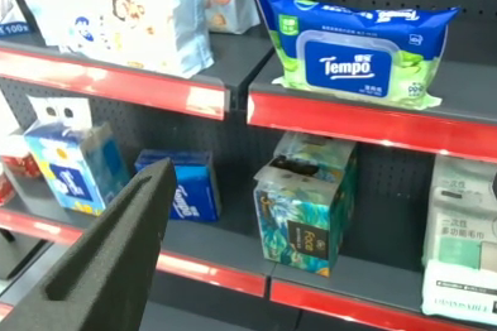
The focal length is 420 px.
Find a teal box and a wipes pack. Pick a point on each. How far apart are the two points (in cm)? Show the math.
Teal box: pixel (75, 153), depth ≈ 75.2 cm
Wipes pack: pixel (359, 54), depth ≈ 43.3 cm
Gap in the image plane ≈ 48.5 cm
Depth gap = 75.2 - 43.3 = 31.9 cm
Straight-line distance = √(gap in the image plane² + depth gap²) = √(48.5² + 31.9²) = 58.1 cm
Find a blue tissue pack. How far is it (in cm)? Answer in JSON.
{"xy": [196, 201], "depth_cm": 82.4}
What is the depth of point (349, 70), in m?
0.45
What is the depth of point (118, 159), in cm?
84.6
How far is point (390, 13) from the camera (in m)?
0.42
